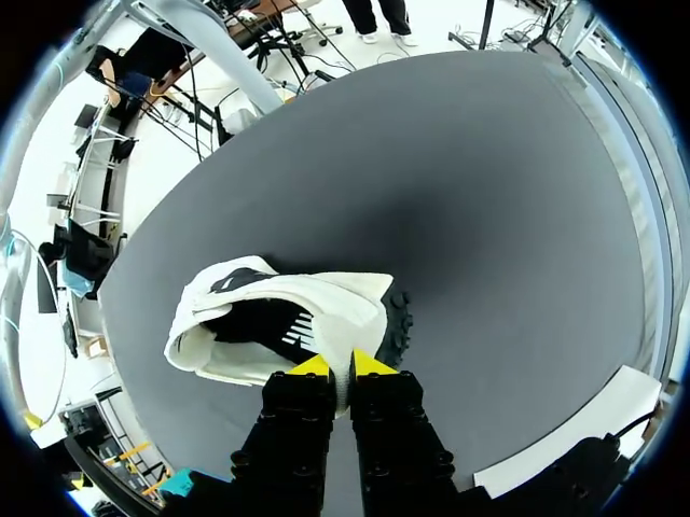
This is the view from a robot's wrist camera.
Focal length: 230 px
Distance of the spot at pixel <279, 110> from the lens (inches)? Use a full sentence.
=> The spot at pixel <279, 110> has a depth from the camera of 11.7 inches.
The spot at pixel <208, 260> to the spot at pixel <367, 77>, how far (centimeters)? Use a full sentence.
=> The distance of the spot at pixel <208, 260> from the spot at pixel <367, 77> is about 38.2 centimeters.
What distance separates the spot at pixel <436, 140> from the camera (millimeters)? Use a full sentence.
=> The spot at pixel <436, 140> has a depth from the camera of 242 millimeters.
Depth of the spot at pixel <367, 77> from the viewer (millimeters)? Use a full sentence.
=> From where the picture was taken, the spot at pixel <367, 77> is about 266 millimeters away.
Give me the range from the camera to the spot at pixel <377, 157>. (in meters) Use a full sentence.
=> Looking through the camera, the spot at pixel <377, 157> is about 0.258 meters away.
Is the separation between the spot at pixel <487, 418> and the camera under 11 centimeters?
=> no
